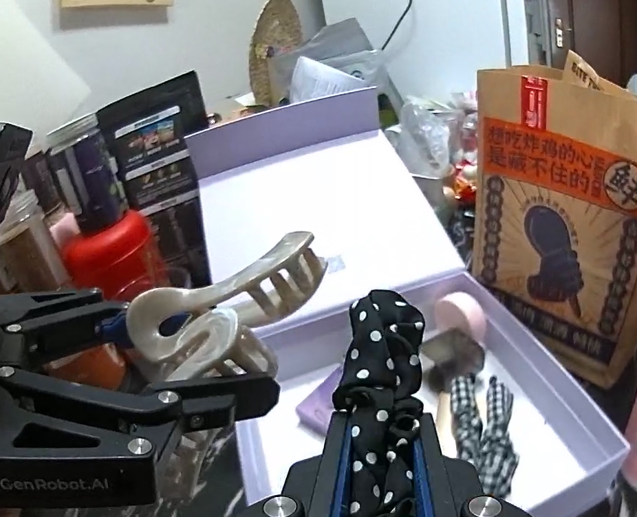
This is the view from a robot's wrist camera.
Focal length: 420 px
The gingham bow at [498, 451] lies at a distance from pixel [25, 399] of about 22cm.
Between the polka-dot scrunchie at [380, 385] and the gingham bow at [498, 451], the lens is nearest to the polka-dot scrunchie.
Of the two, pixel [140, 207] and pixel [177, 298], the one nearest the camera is pixel [177, 298].
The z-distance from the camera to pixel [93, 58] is 55cm.
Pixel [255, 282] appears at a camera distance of 17cm.
